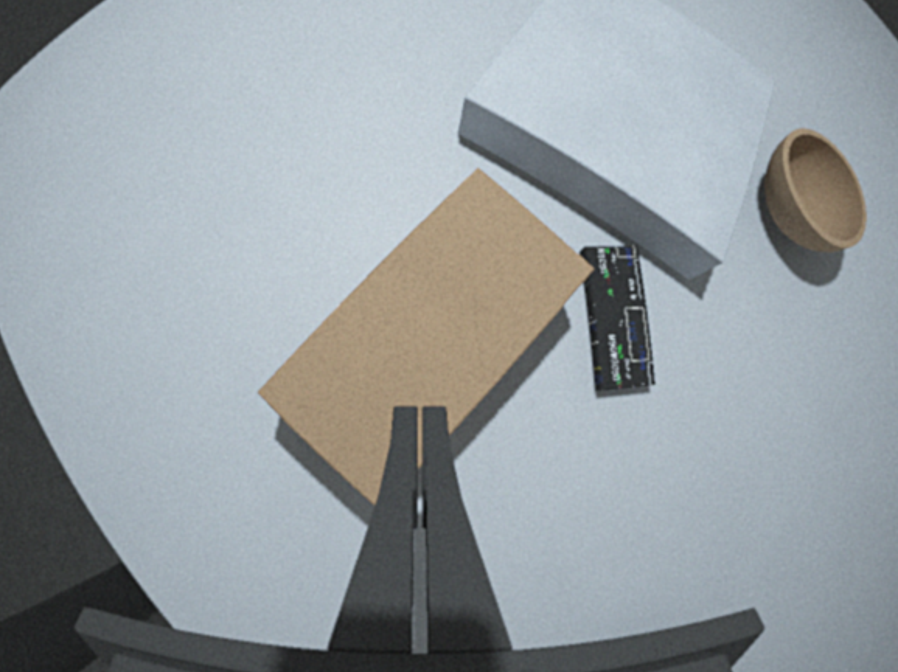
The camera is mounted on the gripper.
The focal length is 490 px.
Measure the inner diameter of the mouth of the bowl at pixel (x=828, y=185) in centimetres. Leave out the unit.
7.7
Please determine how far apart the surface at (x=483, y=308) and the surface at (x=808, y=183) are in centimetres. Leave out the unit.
28.6
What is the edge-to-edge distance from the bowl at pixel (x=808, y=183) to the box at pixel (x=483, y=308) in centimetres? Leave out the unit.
15.9
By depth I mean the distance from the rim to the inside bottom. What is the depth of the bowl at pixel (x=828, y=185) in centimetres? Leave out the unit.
4.3
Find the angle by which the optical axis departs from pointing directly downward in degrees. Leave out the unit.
10
